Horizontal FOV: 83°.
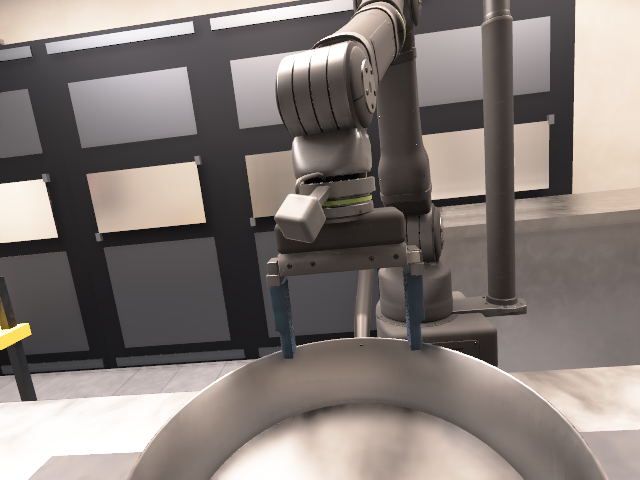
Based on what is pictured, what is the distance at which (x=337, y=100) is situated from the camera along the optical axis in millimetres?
271

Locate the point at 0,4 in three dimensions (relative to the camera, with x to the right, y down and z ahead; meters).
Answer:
(-2.330, -1.717, 2.623)

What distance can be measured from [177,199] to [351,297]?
1236 mm

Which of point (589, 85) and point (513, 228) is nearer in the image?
point (513, 228)

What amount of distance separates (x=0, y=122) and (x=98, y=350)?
1.57 m

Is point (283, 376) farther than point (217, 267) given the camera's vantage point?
No

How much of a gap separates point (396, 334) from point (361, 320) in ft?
1.05

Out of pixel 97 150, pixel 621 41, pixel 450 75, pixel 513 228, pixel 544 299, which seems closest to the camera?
pixel 513 228

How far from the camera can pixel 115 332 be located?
2442 mm

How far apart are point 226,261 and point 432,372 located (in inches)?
81.85

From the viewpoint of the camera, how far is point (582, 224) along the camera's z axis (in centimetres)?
141.5

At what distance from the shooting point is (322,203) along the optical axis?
0.875 feet

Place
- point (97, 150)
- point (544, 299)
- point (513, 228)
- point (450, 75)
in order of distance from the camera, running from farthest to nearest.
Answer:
point (97, 150), point (450, 75), point (544, 299), point (513, 228)

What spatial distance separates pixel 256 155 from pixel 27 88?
1461 millimetres

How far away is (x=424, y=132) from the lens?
207.4 centimetres

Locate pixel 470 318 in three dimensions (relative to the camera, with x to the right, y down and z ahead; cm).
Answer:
(29.8, 15.6, 71.3)

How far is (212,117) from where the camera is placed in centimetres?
213.8

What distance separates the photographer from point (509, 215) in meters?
0.71

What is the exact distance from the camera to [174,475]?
0.862ft

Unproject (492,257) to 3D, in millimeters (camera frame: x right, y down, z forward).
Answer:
(353, 36, 737)

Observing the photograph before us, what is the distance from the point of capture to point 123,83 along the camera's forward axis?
2131mm

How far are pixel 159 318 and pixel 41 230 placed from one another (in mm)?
923
